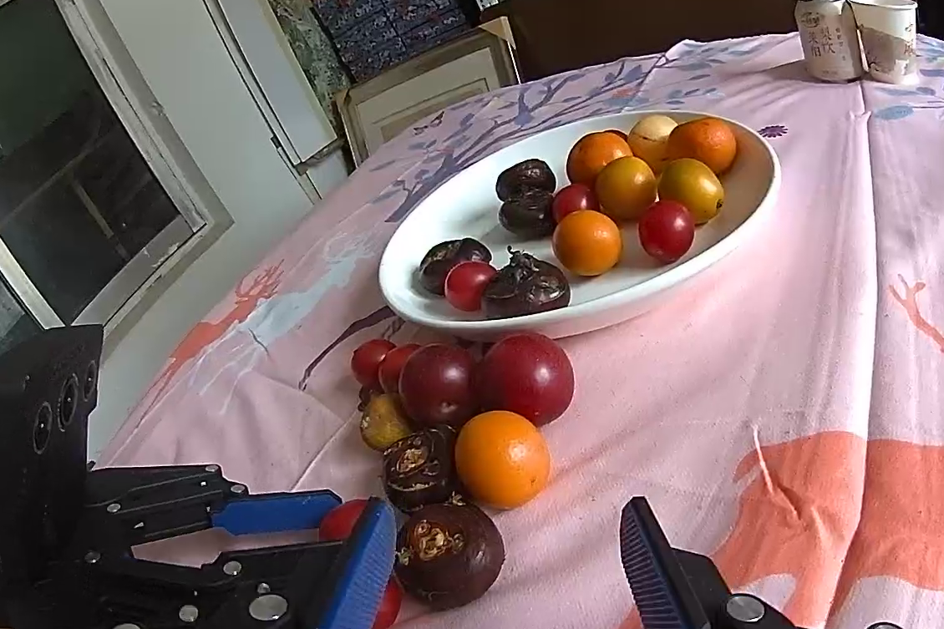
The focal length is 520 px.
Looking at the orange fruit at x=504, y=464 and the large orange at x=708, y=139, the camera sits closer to the orange fruit.
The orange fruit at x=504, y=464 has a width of 1.4 inches.
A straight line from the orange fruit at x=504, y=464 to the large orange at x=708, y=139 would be 9.2 inches long.
